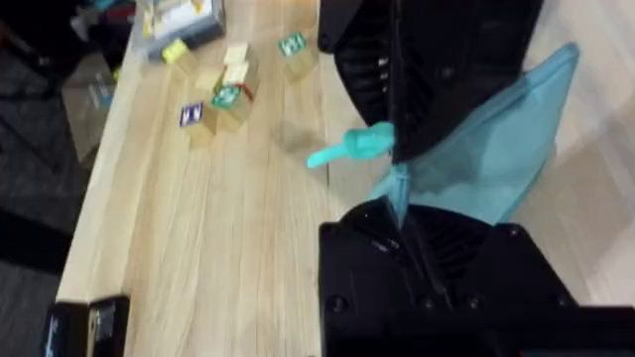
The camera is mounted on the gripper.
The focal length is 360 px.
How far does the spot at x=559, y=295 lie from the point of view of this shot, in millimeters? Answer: Estimated at 128 mm.
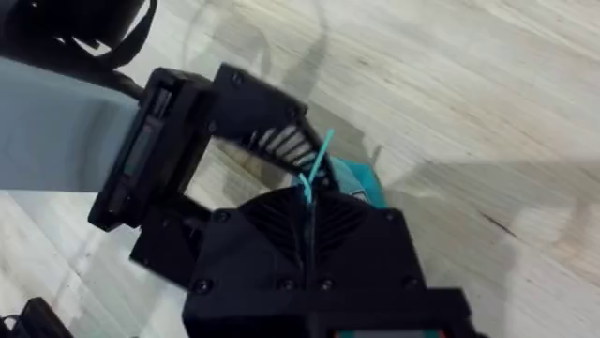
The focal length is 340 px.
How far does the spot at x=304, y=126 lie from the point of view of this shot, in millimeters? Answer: Estimated at 195 mm.
